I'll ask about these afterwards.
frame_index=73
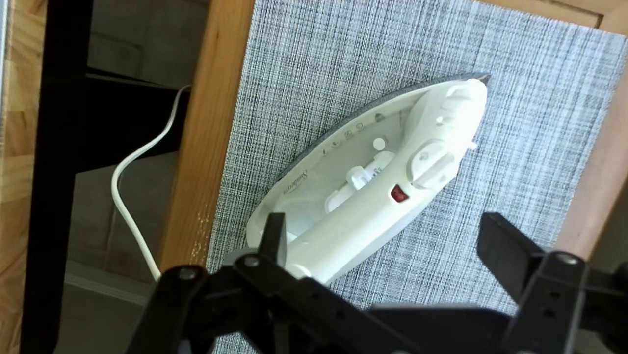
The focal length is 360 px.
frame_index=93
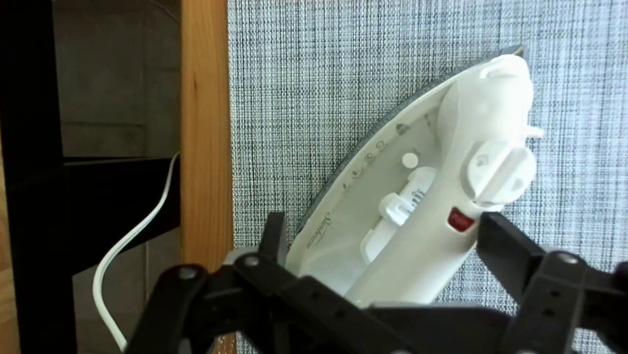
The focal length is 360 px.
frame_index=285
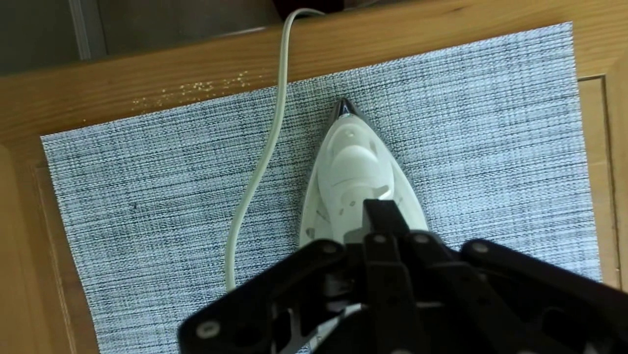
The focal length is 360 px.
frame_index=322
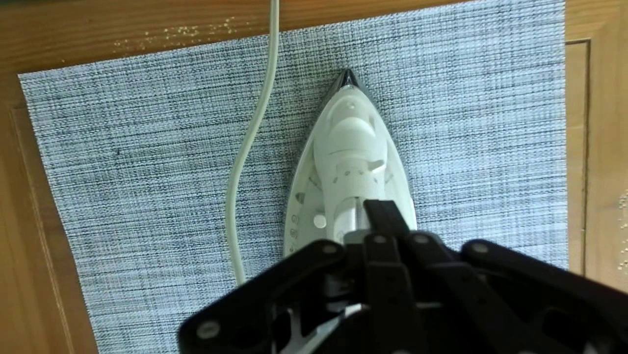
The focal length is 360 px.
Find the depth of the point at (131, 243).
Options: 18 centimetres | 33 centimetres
33 centimetres
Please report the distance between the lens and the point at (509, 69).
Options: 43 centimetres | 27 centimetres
27 centimetres
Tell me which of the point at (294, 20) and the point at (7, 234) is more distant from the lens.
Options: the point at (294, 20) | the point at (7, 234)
the point at (7, 234)
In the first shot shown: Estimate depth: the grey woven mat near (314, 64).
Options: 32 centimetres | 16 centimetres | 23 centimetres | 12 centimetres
32 centimetres
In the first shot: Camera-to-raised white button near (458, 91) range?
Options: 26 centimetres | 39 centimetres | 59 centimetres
26 centimetres
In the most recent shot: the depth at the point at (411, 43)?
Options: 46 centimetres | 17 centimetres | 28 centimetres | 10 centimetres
28 centimetres
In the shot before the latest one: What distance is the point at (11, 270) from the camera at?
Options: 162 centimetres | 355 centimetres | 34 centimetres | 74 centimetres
34 centimetres
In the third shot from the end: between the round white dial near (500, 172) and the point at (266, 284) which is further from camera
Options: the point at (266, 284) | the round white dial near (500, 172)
the round white dial near (500, 172)
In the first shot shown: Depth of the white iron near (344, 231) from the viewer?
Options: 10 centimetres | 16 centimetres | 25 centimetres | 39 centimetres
25 centimetres
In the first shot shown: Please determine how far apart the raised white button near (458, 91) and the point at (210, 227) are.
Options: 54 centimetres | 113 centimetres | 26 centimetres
26 centimetres
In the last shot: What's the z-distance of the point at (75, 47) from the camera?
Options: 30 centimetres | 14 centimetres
30 centimetres
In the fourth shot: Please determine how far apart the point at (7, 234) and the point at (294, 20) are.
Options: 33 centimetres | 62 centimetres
33 centimetres
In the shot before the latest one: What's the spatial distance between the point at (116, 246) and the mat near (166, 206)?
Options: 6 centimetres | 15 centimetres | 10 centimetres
6 centimetres
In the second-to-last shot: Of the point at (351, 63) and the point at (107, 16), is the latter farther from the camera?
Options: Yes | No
Yes
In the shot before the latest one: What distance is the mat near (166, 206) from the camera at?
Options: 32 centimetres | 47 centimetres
32 centimetres
